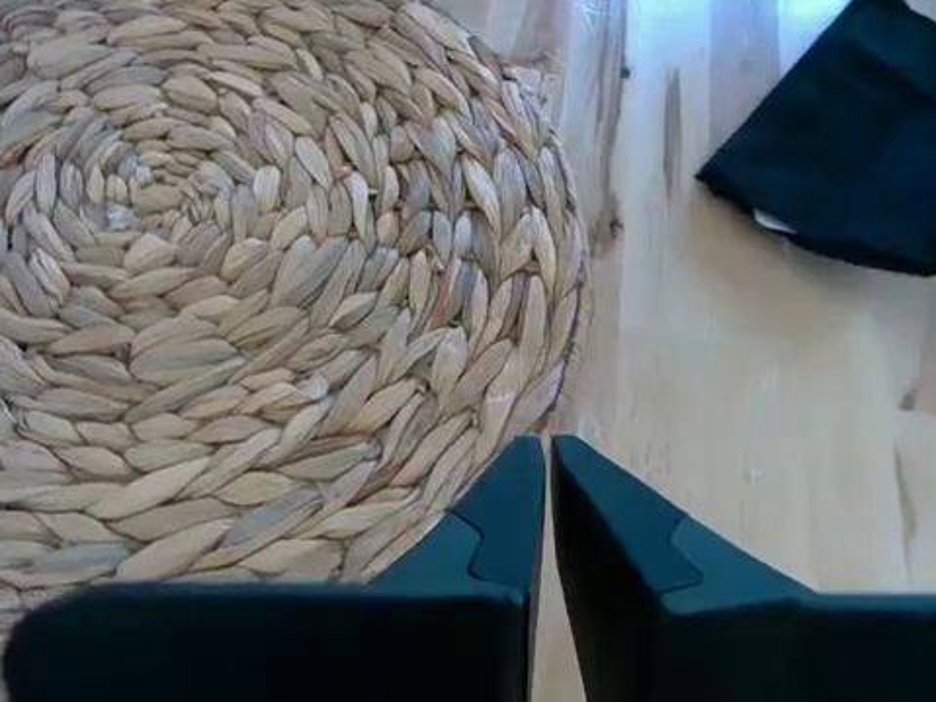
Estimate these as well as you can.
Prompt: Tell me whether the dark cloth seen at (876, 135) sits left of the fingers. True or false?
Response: false

